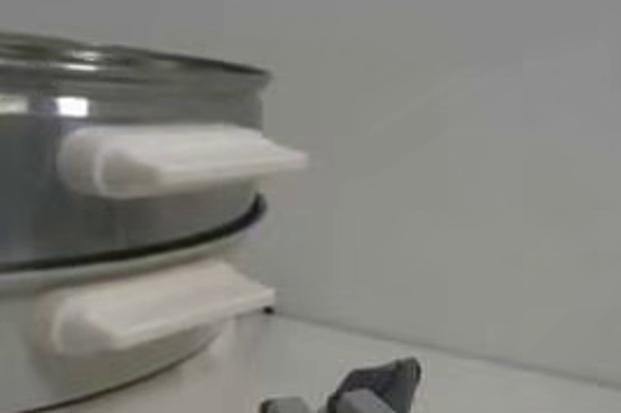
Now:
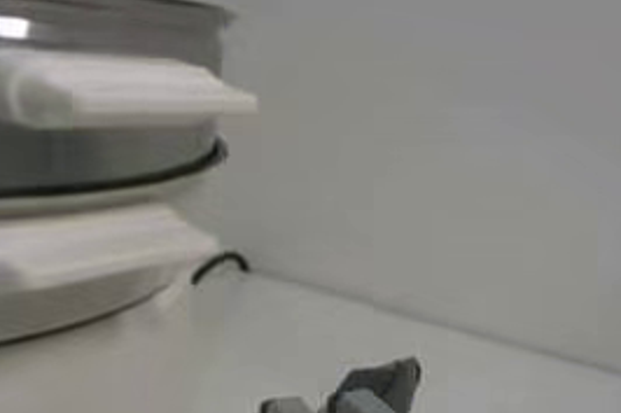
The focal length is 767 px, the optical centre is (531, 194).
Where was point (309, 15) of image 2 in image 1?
[323, 60]
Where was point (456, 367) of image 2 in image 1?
[483, 392]
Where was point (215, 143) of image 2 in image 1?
[256, 198]
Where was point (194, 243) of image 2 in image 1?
[255, 295]
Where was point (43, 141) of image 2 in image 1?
[114, 209]
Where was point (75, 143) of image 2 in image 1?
[142, 208]
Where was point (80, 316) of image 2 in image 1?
[146, 369]
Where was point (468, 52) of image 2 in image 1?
[479, 90]
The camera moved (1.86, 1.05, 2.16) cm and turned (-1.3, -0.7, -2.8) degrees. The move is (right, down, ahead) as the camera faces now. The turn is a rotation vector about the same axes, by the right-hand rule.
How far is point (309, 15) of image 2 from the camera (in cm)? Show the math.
Match in image 1: (323, 60)
Lens distortion: small
Corrected for the turn = (323, 60) rotated by (1.3, 0.7, 2.8) degrees = (339, 33)
Parallax in x = 339 − 309 = 30 px
Pixels from centre = 339 − 531 = -192 px
Depth = (focal length × move right − pixels from centre × move ahead) / parallax = (767 × 1.86 − (-192) × 2.16) / 30 = (1426.62 − (-414.72)) / 30 = 1841.34 / 30 = 61.4 cm
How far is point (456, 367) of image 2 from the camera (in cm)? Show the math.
Match in image 1: (483, 392)
Lens distortion: small
Corrected for the turn = (483, 392) rotated by (1.3, 0.7, 2.8) degrees = (484, 371)
Parallax in x = 484 − 456 = 28 px
Pixels from centre = 484 − 531 = -47 px
Depth = (focal length × move right − pixels from centre × move ahead) / parallax = (767 × 1.86 − (-47) × 2.16) / 28 = (1426.62 − (-101.52)) / 28 = 1528.14 / 28 = 54.6 cm
